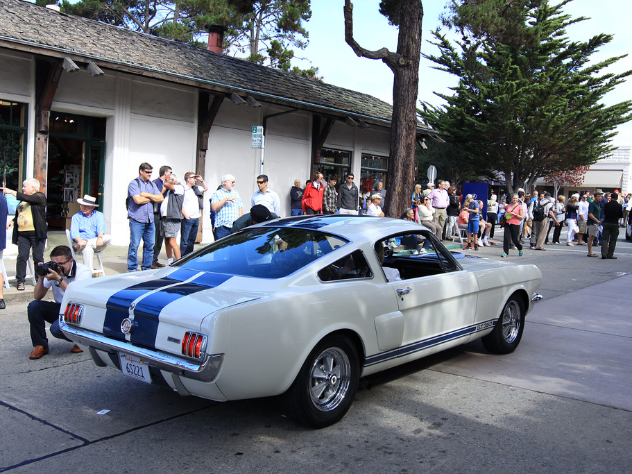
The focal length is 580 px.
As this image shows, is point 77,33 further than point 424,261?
Yes

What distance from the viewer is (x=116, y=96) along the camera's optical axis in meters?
13.3

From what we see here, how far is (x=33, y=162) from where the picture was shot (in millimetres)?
12133

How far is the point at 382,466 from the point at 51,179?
12.1 m

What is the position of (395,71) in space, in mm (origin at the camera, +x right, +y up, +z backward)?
(1784, 3691, -12877)

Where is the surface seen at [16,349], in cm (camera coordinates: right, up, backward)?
(-299, -112, -579)

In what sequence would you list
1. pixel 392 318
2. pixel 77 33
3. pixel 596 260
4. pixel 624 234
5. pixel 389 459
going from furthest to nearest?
pixel 624 234 > pixel 596 260 > pixel 77 33 > pixel 392 318 > pixel 389 459

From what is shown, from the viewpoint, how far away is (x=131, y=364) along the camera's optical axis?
377cm

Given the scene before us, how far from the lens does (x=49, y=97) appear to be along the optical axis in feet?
39.2

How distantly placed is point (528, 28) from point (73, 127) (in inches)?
767

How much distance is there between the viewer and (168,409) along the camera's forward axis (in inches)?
170

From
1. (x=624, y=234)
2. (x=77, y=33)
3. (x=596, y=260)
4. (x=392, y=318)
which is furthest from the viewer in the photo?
(x=624, y=234)

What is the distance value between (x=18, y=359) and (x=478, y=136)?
94.0 feet

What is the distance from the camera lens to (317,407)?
393cm

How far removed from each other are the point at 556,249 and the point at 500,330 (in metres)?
14.6

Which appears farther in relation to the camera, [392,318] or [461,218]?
[461,218]

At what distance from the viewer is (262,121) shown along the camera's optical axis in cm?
1634

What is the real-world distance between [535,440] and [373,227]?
199cm

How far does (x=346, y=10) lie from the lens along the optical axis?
12683 millimetres

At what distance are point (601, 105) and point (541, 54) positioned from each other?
14.7 ft

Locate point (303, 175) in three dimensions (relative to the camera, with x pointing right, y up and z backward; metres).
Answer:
(-0.38, 1.88, -17.77)

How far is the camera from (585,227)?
2106 cm
